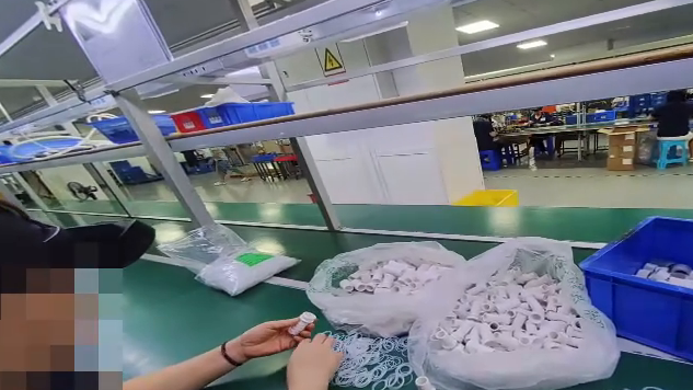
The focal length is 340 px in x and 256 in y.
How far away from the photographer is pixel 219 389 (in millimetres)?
710

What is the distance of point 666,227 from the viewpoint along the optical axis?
593 millimetres

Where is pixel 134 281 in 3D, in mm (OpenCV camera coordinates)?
(-671, 392, 1377)

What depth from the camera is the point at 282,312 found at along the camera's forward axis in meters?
1.14

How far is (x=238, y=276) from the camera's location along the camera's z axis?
1.13m

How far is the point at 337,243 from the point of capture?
1692 mm

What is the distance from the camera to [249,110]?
3.166 feet

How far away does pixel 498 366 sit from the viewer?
424 mm

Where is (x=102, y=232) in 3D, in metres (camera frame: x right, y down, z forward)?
(-0.257, 0.060, 0.480)

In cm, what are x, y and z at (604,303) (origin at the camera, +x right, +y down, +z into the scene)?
(43.6, 24.6, 47.4)

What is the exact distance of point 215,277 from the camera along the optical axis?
1153 millimetres

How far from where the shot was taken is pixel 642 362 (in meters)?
0.40
